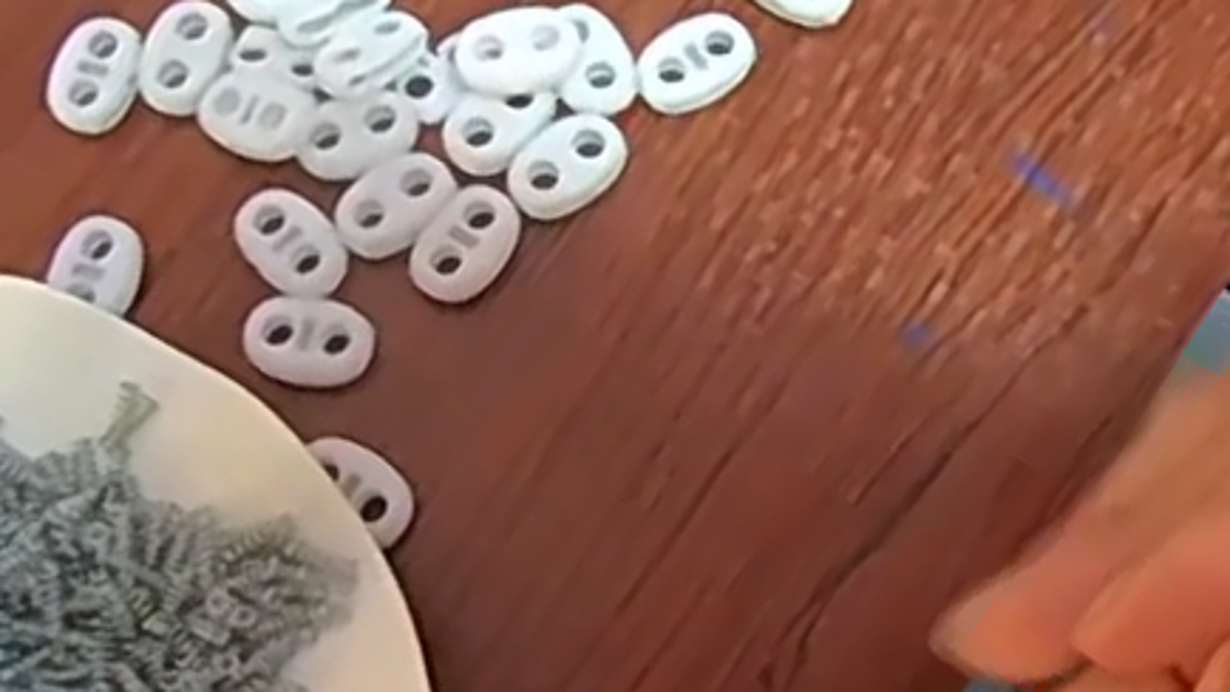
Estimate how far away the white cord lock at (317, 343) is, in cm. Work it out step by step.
Edge pixels: (241, 343), (376, 343)
Real size ≈ 2.4 cm
Apparent size = 376 - 241 = 135 px
Focal length ≈ 1590 px
Depth = focal length * real size / apparent size = 1590 * 2.4 / 135 = 28.3 cm
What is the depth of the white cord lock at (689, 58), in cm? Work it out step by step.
Edge pixels: (635, 62), (755, 62)
Real size ≈ 2.2 cm
Apparent size = 755 - 635 = 120 px
Depth = focal length * real size / apparent size = 1590 * 2.2 / 120 = 29.2 cm
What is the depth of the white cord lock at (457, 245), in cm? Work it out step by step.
Edge pixels: (509, 198), (423, 295)
Real size ≈ 2.3 cm
Apparent size = sqrt((509 - 423)^2 + (295 - 198)^2) = 130 px
Depth = focal length * real size / apparent size = 1590 * 2.3 / 130 = 28.1 cm
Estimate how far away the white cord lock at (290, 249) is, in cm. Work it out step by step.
Edge pixels: (234, 243), (342, 243)
Real size ≈ 1.9 cm
Apparent size = 342 - 234 = 108 px
Depth = focal length * real size / apparent size = 1590 * 1.9 / 108 = 28.0 cm
